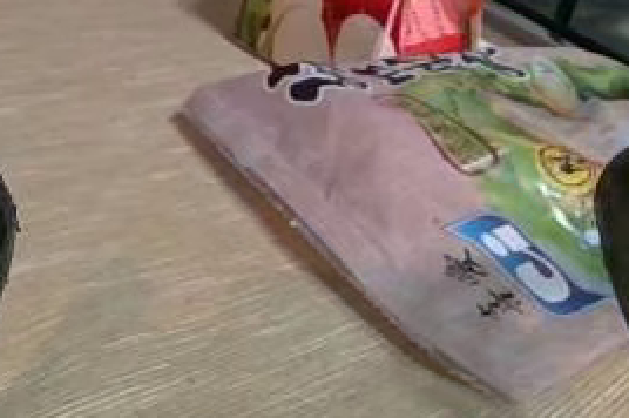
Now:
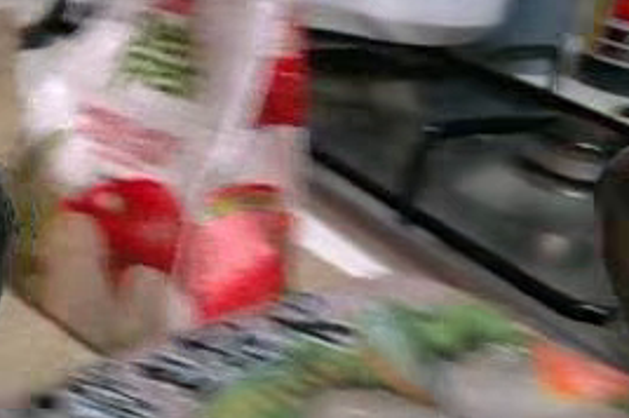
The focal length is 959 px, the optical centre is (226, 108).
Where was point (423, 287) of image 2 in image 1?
[586, 55]
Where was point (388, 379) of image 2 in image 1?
[551, 105]
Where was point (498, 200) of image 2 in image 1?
out of view
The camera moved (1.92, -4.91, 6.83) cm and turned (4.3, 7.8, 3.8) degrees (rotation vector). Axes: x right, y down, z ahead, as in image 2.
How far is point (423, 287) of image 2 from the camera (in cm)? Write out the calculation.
Match in image 1: (586, 55)
Lens distortion: small
Corrected for the turn = (586, 55) rotated by (-4.3, -7.8, -3.8) degrees = (441, 109)
Shift in y = 109 - 287 = -178 px
Pixels from centre = 109 - 108 = 1 px
Depth = (focal length * move down - pixels from centre * move ahead) / shift = (959 * (-4.91) - 1 * 6.83) / (-178) = (-4708.69 - 6.83) / (-178) = -4715.52 / (-178) = 26.5 cm
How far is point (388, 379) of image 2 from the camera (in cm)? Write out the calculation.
Match in image 1: (551, 105)
Lens distortion: small
Corrected for the turn = (551, 105) rotated by (-4.3, -7.8, -3.8) degrees = (413, 159)
Shift in y = 159 - 379 = -220 px
Pixels from centre = 159 - 108 = 51 px
Depth = (focal length * move down - pixels from centre * move ahead) / shift = (959 * (-4.91) - 51 * 6.83) / (-220) = (-4708.69 - 348.33) / (-220) = -5057.02 / (-220) = 23.0 cm
